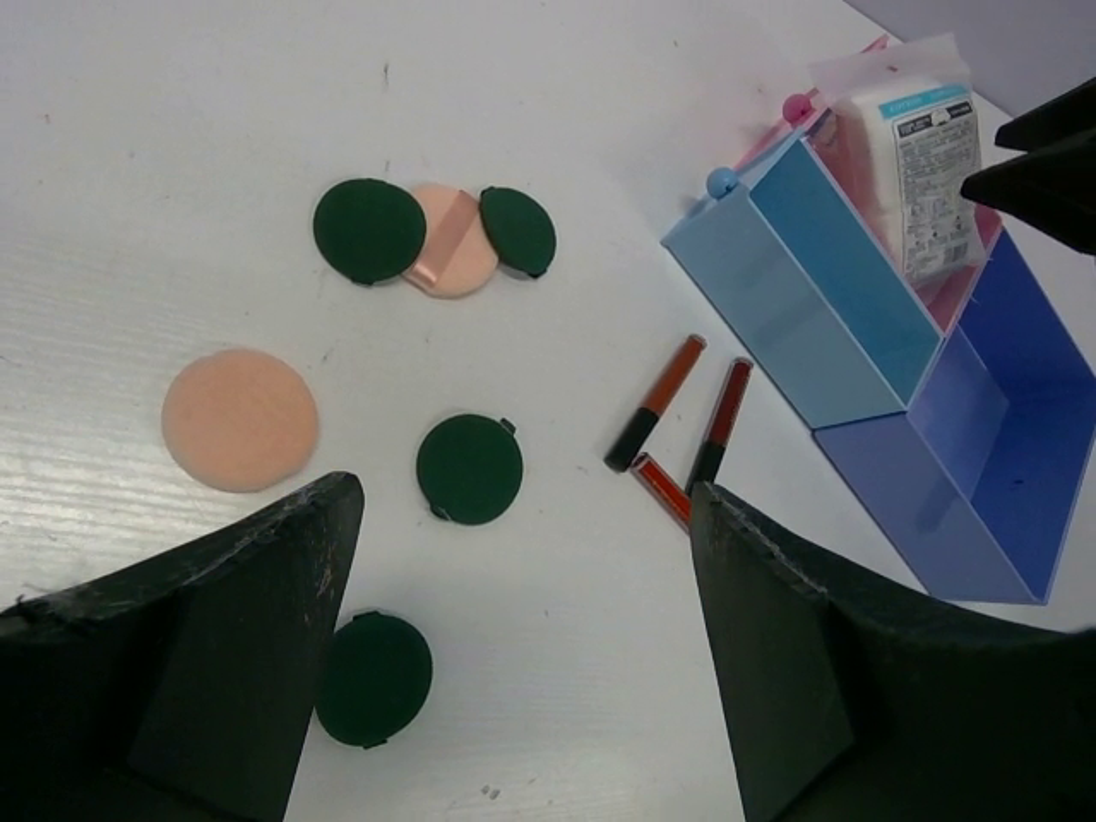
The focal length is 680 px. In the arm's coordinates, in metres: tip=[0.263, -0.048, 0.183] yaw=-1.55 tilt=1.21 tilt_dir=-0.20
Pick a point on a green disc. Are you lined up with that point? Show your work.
Green disc: pixel (374, 680)
Spot straight below the gripper: (338, 545)
Gap right in the image: about 0.020 m
Gap up in the image: about -0.056 m
Image right, in the arm's axes = (cos(yaw), sin(yaw)) = (cos(-1.55), sin(-1.55)) = (0.021, -1.000)
Image up, in the arm's axes = (-sin(yaw), cos(yaw)) = (1.000, 0.021)
Move = gap right * image right + gap up * image up = 0.020 * (0.021, -1.000) + (-0.056) * (1.000, 0.021) = (-0.056, -0.021) m
Goal = tip + move = (0.263, -0.048) + (-0.056, -0.021) = (0.207, -0.069) m
Distance to move = sqrt((-0.056)^2 + (-0.021)^2) = 0.060 m
Lined up (within 0.02 m)? 0.060 >= 0.02, so no
